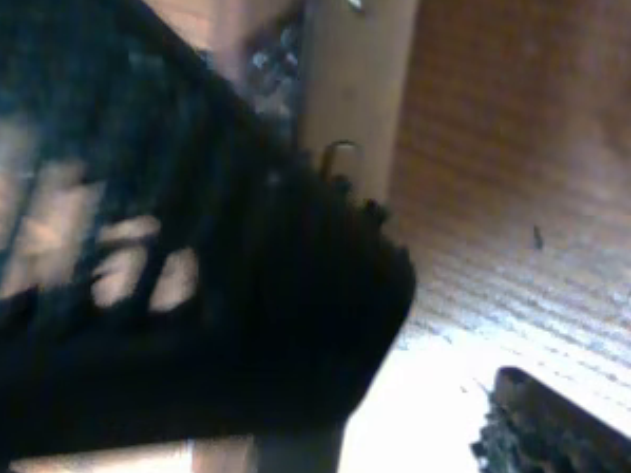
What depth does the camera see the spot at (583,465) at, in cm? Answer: 7.3 centimeters
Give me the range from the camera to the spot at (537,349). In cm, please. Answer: 15.6 centimeters
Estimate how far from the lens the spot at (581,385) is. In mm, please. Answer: 154 millimeters
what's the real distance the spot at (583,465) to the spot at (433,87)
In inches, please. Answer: 3.8 inches
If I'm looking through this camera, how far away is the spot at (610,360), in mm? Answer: 150 millimeters
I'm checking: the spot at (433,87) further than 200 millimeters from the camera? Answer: No
